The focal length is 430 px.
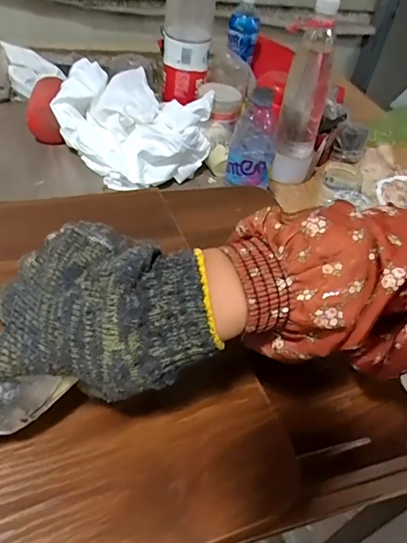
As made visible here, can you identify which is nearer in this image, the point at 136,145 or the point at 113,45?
the point at 136,145

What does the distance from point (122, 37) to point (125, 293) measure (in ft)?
3.52

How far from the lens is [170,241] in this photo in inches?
17.13

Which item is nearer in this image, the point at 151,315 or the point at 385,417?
the point at 151,315

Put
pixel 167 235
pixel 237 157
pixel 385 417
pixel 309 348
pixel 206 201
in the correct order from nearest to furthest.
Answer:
pixel 309 348 → pixel 385 417 → pixel 167 235 → pixel 206 201 → pixel 237 157

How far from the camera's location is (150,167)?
2.270 ft

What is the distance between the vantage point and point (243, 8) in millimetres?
827

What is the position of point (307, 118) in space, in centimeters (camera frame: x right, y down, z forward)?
(16.5, -24.4, 69.0)

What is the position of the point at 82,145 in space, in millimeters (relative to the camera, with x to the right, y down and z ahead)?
(-199, -207, 713)

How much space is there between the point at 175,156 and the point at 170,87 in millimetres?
204

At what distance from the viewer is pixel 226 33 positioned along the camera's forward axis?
87.4 centimetres

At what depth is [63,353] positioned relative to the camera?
0.22 metres

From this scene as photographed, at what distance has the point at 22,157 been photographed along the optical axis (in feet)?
2.22

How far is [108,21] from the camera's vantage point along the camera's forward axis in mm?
1063

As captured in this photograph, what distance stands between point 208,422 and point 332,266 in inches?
5.53

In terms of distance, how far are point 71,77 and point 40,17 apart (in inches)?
17.98

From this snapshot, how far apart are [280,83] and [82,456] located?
665 millimetres

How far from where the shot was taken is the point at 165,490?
262 millimetres

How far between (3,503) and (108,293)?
14.6cm

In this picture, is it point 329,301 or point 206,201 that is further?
point 206,201

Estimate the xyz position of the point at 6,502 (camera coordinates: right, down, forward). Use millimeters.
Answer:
(-115, 134, 251)

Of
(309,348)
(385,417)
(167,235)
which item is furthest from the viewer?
(167,235)

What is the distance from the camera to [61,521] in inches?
9.77
